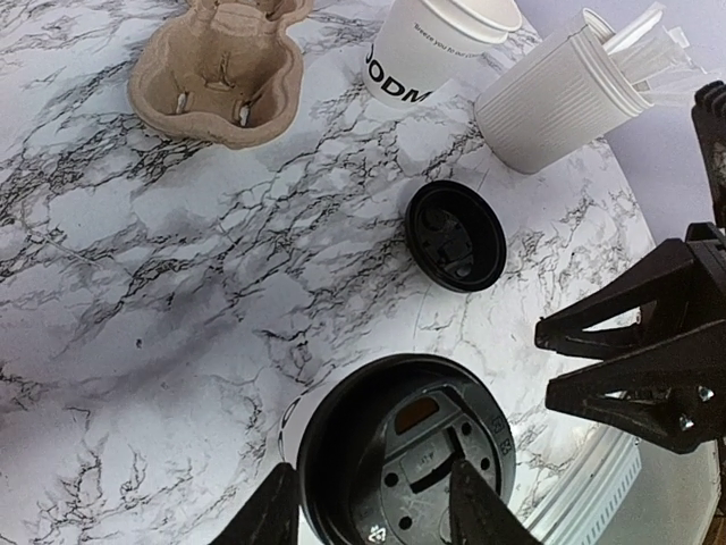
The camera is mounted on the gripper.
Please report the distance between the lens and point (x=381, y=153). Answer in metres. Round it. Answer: 0.29
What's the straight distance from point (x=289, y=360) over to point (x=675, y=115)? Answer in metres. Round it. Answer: 0.65
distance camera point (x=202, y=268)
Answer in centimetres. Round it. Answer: 22
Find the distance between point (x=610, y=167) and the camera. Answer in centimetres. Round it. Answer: 48
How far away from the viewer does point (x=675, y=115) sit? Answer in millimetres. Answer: 432
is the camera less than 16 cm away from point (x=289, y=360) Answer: No.
